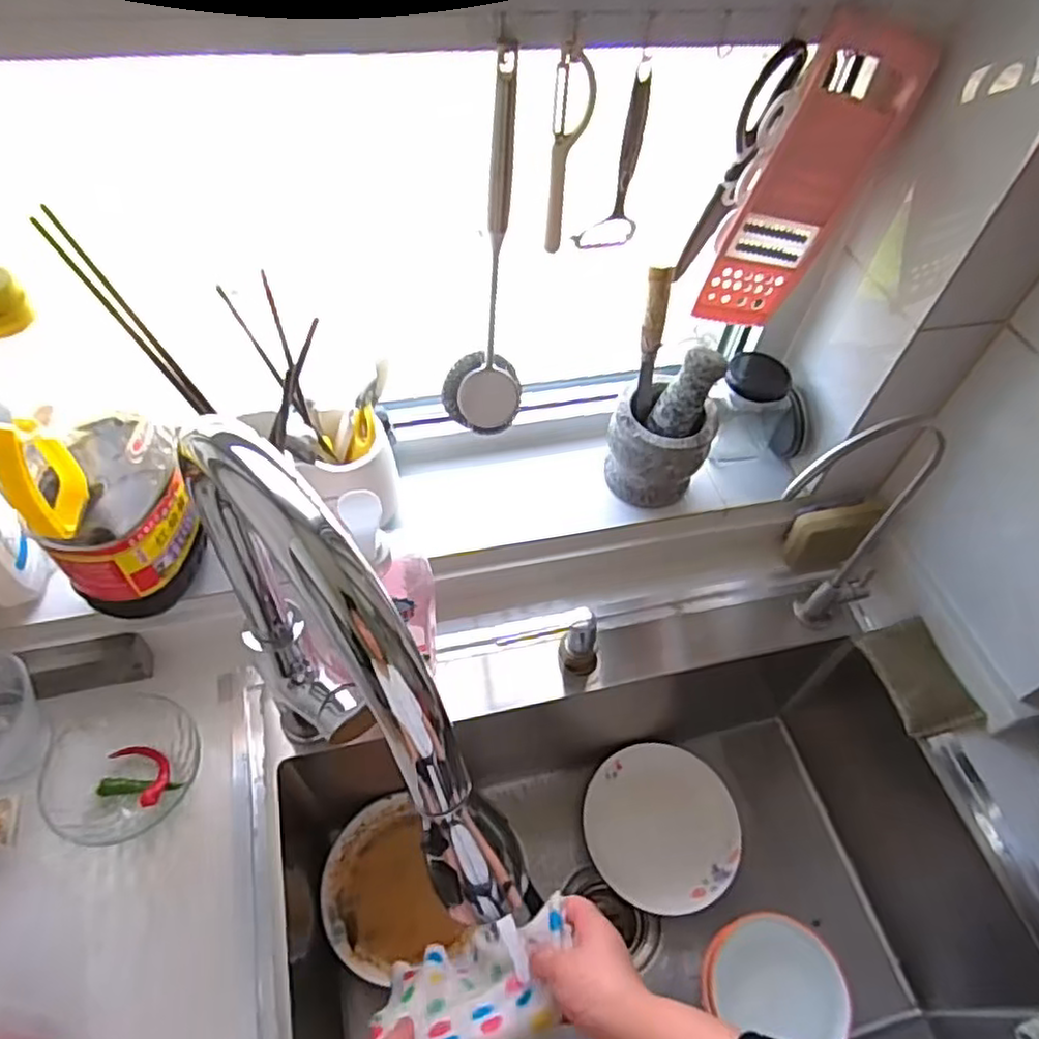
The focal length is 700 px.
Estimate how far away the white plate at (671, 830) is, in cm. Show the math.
Edge pixels: (661, 742), (661, 916)
True span ≈ 19.6 cm
Apparent span = 916 - 742 = 174 px
Depth = focal length × true span / apparent span = 700 × 19.6 / 174 = 78.9 cm
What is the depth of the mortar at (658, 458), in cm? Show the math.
Edge pixels: (630, 388), (631, 506)
True span ≈ 12.3 cm
Apparent span = √((631 - 630)² + (506 - 388)²) = 118 px
Depth = focal length × true span / apparent span = 700 × 12.3 / 118 = 73.0 cm
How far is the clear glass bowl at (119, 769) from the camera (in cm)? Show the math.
Edge pixels: (40, 769), (198, 769)
True span ≈ 13.4 cm
Apparent span = 198 - 40 = 158 px
Depth = focal length × true span / apparent span = 700 × 13.4 / 158 = 59.4 cm
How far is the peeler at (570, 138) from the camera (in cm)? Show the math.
Edge pixels: (570, 44), (557, 251)
True span ≈ 15.9 cm
Apparent span = √((570 - 557)² + (251 - 44)²) = 207 px
Depth = focal length × true span / apparent span = 700 × 15.9 / 207 = 53.8 cm
